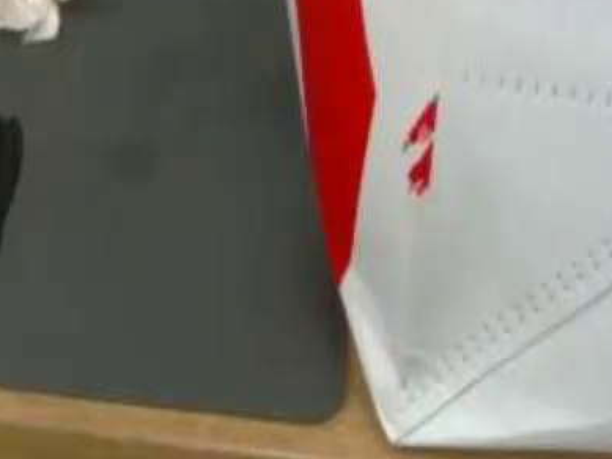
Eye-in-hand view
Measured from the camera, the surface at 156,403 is 10.7 in away.
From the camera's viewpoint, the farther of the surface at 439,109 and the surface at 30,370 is the surface at 30,370.
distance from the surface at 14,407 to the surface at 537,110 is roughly 7.3 in
